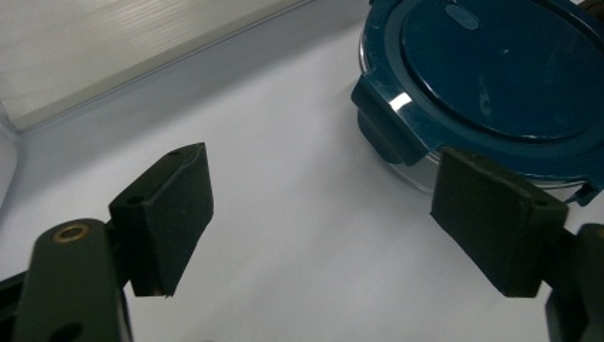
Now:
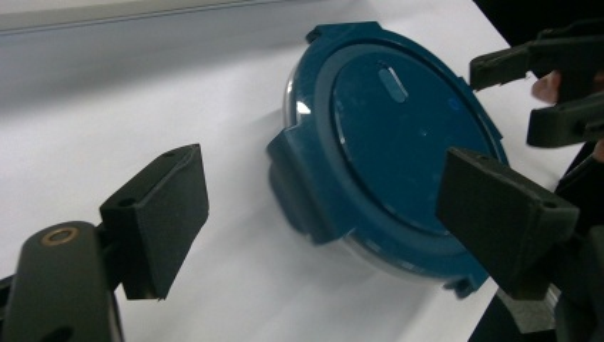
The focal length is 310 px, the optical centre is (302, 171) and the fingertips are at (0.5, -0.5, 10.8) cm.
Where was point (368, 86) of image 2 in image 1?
[436, 23]
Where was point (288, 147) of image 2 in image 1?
[368, 88]
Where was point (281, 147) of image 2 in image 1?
[362, 90]
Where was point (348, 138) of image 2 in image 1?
[422, 70]
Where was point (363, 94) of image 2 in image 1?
[433, 31]
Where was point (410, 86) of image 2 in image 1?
[483, 12]
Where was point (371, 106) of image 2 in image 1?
[442, 39]
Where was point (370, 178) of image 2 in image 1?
[452, 99]
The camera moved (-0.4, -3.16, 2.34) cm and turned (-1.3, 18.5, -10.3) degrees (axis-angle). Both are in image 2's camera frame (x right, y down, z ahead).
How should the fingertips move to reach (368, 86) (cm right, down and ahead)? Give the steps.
Match in image 1: (436, 23)
Lens distortion: small
With the camera's turn undone = (436, 23) rotated by (1.3, -18.5, 10.3) degrees = (352, 44)
Parallax in y = 44 - 86 = -42 px
Pixels from centre = 44 - 171 = -127 px
Depth = (focal length · move down - pixels from centre · move ahead) / parallax = (310 · (-3.16) - (-127) · 2.34) / (-42) = (-979.6 - (-297.18)) / (-42) = -682.42 / (-42) = 16.2 cm
Right of the camera = (x - centre x) · depth / focal length = (368 - 302) · 16.2 / 310 = 3.4 cm
Down from the camera = (y - centre y) · depth / focal length = (86 - 171) · 16.2 / 310 = -4.4 cm
Offset = (right, down, depth) - fingertips = (3.4, -4.4, 16.2) - (0.5, -0.5, 10.8) = (2.9, -3.9, 5.4) cm
Between the fingers? no
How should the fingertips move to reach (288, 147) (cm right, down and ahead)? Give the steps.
Match in image 1: (368, 88)
Lens distortion: small
With the camera's turn undone = (368, 88) rotated by (1.3, -18.5, 10.3) degrees = (282, 86)
Parallax in y = 86 - 147 = -61 px
Pixels from centre = 86 - 171 = -85 px
Depth = (focal length · move down - pixels from centre · move ahead) / parallax = (310 · (-3.16) - (-85) · 2.34) / (-61) = (-979.6 - (-198.9)) / (-61) = -780.7 / (-61) = 12.8 cm
Right of the camera = (x - centre x) · depth / focal length = (288 - 302) · 12.8 / 310 = -0.6 cm
Down from the camera = (y - centre y) · depth / focal length = (147 - 171) · 12.8 / 310 = -1.0 cm
Offset = (right, down, depth) - fingertips = (-0.6, -1.0, 12.8) - (0.5, -0.5, 10.8) = (-1.1, -0.5, 2.0) cm
Between the fingers? no
